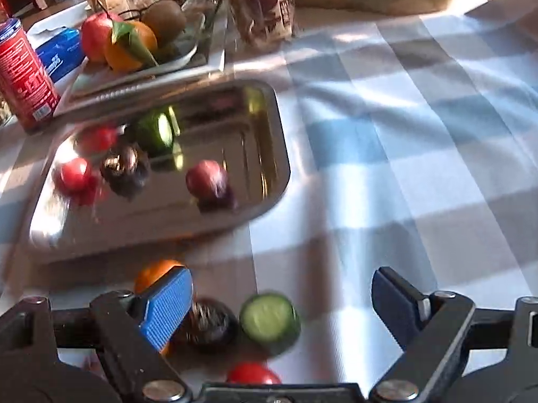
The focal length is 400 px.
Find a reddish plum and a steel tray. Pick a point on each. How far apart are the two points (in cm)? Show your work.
Reddish plum: pixel (204, 178), depth ≈ 31.3 cm
Steel tray: pixel (274, 122), depth ≈ 33.8 cm
Gap across the image ≈ 7.3 cm
Depth gap = 33.8 − 31.3 = 2.5 cm
Total distance = √(gap across the image² + depth gap²) = √(7.3² + 2.5²) = 7.7 cm
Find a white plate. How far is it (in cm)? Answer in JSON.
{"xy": [186, 49], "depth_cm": 47.6}
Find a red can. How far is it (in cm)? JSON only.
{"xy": [18, 75], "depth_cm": 41.7}
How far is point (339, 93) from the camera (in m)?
0.399
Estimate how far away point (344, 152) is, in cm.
34.0
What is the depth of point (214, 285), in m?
0.279
